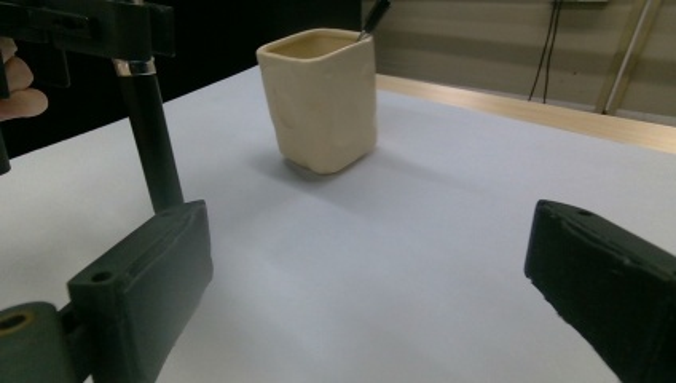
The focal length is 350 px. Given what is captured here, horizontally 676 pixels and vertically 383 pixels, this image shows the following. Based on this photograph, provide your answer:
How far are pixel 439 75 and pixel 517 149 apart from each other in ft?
4.366

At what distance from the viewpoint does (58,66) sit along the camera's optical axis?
0.633 ft

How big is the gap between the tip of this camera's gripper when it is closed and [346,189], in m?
0.192

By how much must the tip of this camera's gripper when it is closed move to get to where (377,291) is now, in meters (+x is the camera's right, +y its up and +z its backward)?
(0.016, -0.056, -0.105)

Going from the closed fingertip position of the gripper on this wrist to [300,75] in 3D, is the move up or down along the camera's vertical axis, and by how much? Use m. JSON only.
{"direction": "up", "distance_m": 0.093}

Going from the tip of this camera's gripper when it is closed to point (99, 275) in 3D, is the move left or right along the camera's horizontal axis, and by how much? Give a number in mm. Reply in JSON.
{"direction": "left", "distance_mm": 49}

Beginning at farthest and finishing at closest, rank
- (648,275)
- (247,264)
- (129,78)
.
(247,264) > (129,78) > (648,275)

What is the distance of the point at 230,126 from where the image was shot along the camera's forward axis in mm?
433

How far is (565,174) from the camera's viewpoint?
0.939 feet

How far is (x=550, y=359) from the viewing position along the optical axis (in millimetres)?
172

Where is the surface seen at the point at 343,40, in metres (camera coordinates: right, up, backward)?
(0.006, 0.135, -0.311)

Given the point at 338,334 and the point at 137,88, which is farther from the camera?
the point at 338,334

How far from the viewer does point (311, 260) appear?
0.797 feet

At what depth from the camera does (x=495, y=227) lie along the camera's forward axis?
0.813 ft

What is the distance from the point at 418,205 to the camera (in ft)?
0.909

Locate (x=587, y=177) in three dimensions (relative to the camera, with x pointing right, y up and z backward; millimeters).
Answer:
(203, 11, -280)

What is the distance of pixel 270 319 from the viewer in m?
0.209

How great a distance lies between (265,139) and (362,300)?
24.3 centimetres

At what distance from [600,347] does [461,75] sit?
157.2 cm

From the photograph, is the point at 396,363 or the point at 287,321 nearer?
the point at 396,363

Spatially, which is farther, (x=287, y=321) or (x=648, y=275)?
(x=287, y=321)

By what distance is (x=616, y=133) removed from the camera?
0.364 m

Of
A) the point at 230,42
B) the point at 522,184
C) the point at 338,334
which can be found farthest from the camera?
the point at 230,42

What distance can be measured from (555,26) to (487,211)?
125.8 cm

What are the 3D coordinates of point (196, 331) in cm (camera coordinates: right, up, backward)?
(-8.5, -8.4, -20.8)

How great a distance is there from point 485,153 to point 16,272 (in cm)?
40.2

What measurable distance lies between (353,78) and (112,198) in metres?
0.255
